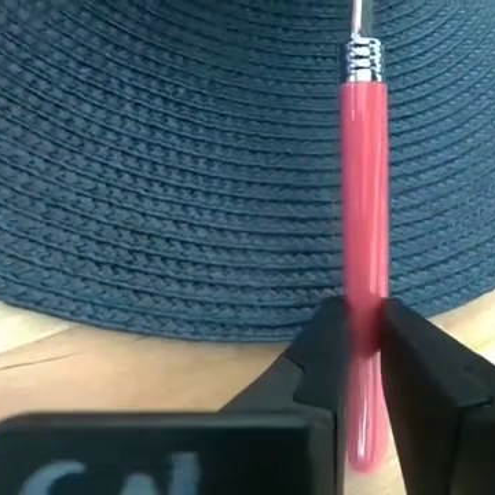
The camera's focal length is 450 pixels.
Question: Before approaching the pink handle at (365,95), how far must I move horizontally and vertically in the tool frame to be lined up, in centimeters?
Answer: Move 0.1 centimeters right and 5.2 centimeters up.

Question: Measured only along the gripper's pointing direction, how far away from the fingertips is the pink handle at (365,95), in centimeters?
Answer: 0.8 centimeters in the pointing direction.

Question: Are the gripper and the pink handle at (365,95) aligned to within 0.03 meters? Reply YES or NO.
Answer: NO

